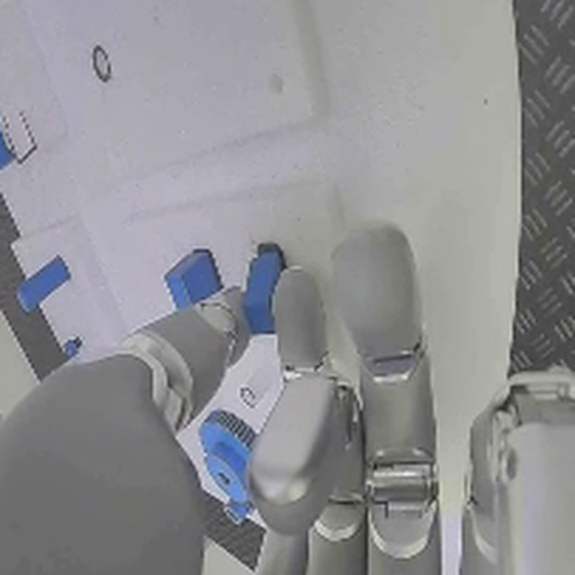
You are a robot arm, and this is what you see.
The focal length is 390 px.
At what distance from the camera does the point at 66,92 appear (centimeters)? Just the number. 17
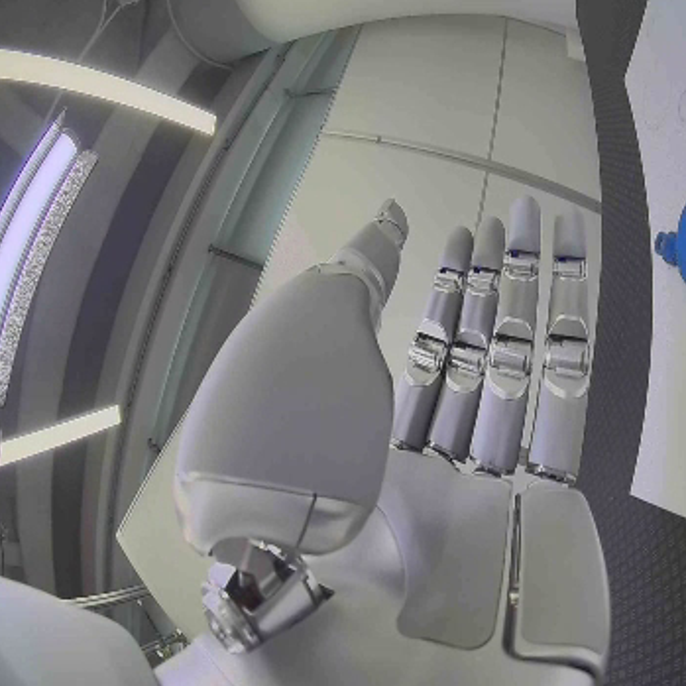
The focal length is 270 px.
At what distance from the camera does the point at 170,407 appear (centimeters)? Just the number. 172
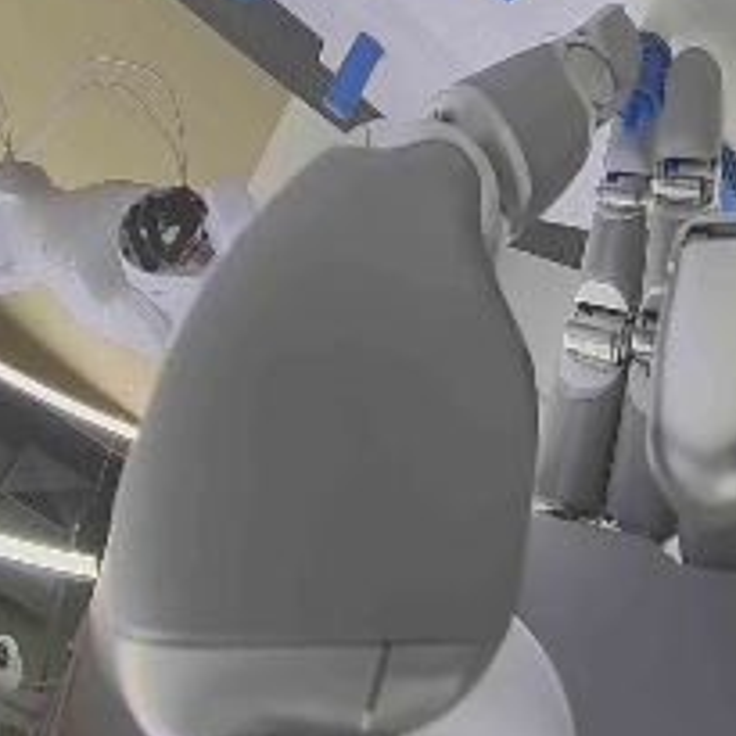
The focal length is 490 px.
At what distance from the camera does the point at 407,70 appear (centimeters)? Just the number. 25
